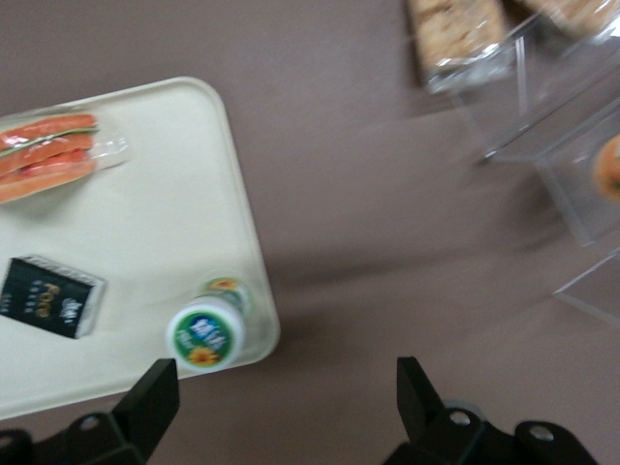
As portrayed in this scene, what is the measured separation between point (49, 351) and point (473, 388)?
423mm

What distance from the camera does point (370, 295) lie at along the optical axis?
1.190 ft

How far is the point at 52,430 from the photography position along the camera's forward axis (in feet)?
1.219

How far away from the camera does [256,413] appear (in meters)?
0.378

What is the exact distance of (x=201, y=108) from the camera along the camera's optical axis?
32.8 cm

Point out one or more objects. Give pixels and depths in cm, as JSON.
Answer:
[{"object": "cream tray", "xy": [185, 223], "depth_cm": 34.4}, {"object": "small black packet", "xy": [48, 297], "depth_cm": 32.1}, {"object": "wrapped sandwich", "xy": [53, 156], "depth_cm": 29.5}, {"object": "green gum", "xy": [205, 334], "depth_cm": 27.4}]

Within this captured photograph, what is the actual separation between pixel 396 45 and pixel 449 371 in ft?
1.044

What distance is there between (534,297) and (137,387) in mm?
374

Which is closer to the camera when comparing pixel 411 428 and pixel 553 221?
pixel 411 428

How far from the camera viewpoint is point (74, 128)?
30.5cm

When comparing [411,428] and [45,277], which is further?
[45,277]

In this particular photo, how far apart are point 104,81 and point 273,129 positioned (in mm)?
154

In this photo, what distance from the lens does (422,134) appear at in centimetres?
34.1

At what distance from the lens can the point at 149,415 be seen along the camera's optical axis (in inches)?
4.54

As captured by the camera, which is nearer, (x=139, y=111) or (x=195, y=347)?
(x=195, y=347)

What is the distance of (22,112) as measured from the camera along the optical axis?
0.326 m

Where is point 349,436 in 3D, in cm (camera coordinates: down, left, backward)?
(21.1, -3.6, -38.5)

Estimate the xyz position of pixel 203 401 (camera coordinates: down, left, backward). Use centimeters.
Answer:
(17.0, 11.1, -37.3)
